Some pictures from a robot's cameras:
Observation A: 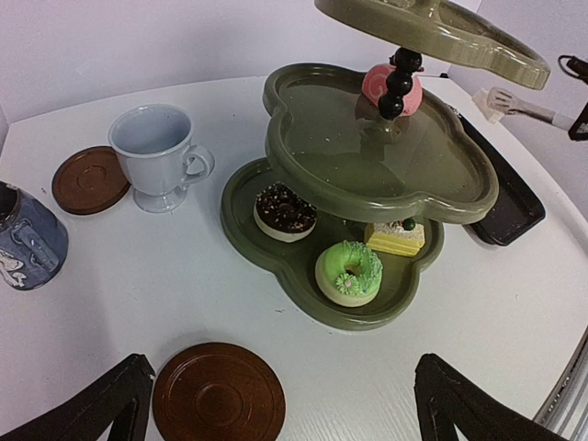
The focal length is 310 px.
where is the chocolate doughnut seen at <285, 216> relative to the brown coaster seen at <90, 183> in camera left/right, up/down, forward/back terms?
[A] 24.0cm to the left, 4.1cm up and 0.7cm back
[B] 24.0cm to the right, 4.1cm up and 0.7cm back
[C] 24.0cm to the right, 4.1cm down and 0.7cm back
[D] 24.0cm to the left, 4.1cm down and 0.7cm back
[C] 24.0cm to the right, 4.1cm down and 0.7cm back
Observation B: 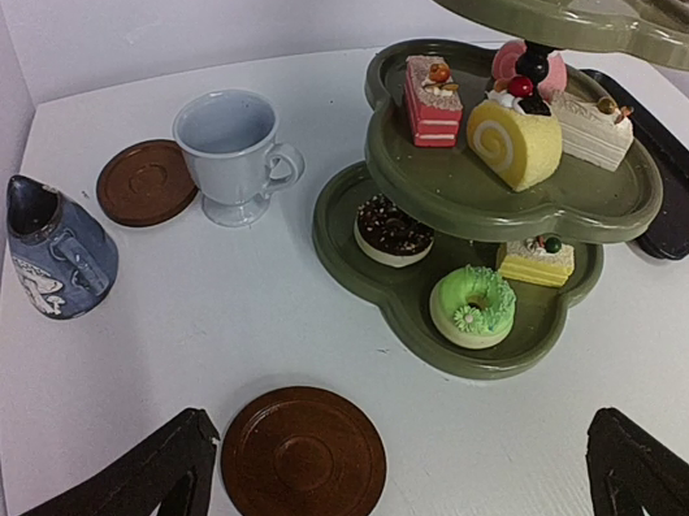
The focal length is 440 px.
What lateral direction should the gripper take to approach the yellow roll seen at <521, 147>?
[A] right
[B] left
[A] right
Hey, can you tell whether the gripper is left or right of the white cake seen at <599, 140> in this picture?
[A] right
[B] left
[B] left
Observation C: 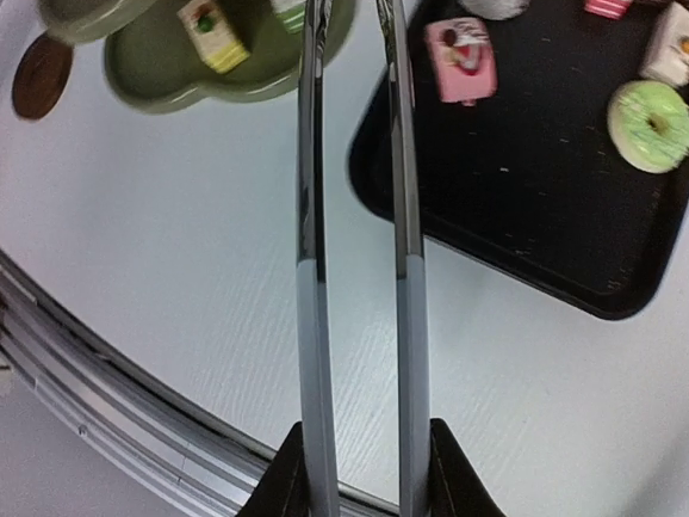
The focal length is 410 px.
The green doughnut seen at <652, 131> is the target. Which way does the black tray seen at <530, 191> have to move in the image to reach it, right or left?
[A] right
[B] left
[A] right
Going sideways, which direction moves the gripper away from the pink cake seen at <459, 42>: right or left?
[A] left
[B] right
[A] left
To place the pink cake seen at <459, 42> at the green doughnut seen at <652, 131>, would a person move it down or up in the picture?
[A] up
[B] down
[B] down
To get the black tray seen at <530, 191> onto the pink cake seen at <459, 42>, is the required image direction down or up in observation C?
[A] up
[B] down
[A] up
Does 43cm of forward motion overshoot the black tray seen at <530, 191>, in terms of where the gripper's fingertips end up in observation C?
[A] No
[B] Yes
[B] Yes
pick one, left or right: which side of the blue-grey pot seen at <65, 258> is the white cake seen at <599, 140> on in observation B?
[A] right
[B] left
[A] right
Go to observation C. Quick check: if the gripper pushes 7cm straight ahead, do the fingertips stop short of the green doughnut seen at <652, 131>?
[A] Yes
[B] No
[A] Yes
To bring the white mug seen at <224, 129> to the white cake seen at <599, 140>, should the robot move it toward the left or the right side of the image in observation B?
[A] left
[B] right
[B] right
